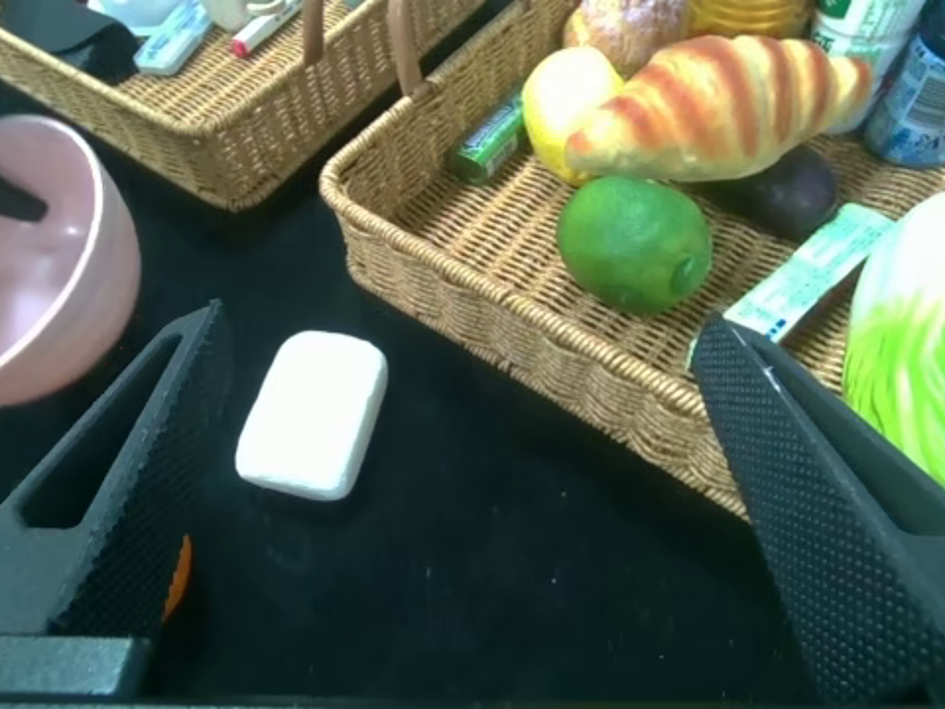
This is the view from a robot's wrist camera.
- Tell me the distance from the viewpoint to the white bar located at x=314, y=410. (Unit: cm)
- 32.2cm
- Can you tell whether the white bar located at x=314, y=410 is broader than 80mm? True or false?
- False
